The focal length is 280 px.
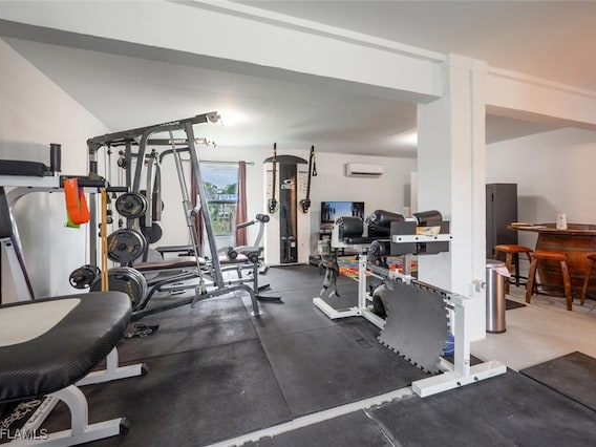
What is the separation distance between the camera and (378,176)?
6830 millimetres

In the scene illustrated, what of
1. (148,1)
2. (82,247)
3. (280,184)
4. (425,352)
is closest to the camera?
(148,1)

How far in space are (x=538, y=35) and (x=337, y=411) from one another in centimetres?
289

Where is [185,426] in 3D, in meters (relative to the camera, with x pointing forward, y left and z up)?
(1.50, 0.58, -1.05)

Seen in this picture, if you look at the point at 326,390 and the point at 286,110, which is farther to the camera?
the point at 286,110

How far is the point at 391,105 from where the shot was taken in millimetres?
3354

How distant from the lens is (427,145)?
2464 mm

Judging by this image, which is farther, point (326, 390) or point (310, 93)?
point (310, 93)

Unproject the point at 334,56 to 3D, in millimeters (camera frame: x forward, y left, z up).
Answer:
(2016, -265, 1198)

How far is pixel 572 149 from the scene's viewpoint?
4320 millimetres

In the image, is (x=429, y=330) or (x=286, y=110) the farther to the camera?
(x=286, y=110)

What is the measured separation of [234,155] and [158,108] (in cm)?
243

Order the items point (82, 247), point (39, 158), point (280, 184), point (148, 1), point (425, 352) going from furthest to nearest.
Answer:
point (280, 184) > point (82, 247) > point (39, 158) > point (425, 352) > point (148, 1)

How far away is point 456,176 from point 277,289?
275cm

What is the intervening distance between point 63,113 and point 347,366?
145 inches

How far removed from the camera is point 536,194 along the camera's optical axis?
15.8ft

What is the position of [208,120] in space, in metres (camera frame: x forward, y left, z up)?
(2.68, 0.82, 0.96)

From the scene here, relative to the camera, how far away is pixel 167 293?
3.94 metres

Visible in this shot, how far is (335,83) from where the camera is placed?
6.89ft

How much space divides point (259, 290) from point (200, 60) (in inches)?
114

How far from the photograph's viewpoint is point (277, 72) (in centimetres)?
194

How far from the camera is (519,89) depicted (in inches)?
102

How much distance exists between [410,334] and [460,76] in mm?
2130
